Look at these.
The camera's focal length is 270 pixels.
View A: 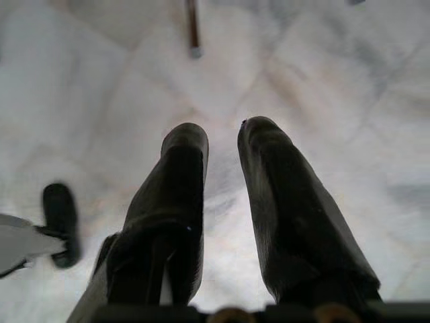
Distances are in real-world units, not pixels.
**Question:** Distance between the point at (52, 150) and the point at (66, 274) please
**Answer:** 0.294 m

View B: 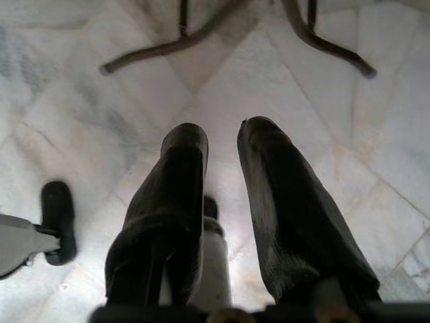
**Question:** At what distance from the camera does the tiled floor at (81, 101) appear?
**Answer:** 0.654 m

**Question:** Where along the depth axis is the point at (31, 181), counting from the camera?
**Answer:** 0.646 m

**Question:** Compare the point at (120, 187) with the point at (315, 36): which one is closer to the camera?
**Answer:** The point at (315, 36)

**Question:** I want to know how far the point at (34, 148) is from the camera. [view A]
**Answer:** 0.621 m

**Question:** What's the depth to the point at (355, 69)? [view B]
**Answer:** 0.674 m

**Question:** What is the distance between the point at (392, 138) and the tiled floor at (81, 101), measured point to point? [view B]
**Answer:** 0.781 m

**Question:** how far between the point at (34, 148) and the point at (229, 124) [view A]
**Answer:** 0.459 m

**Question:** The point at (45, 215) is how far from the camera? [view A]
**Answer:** 0.601 m

